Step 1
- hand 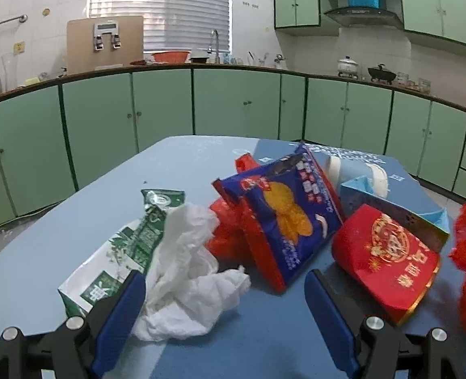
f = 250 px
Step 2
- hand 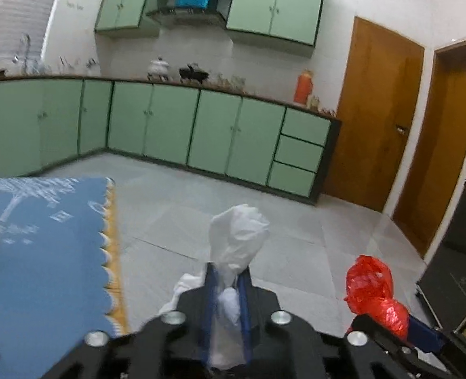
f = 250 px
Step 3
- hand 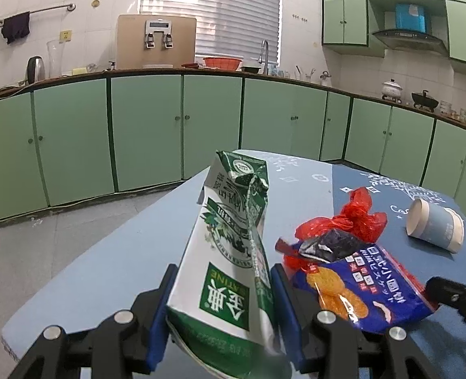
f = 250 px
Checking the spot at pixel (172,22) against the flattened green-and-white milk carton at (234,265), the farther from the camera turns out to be the spot at pixel (172,22).
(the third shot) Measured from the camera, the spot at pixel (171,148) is 1511 millimeters away.
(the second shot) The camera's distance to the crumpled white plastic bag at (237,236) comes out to 112 millimeters.
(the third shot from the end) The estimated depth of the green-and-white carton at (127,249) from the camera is 147 millimeters.
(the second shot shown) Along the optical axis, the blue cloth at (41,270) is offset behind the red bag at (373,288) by 35 millimeters.
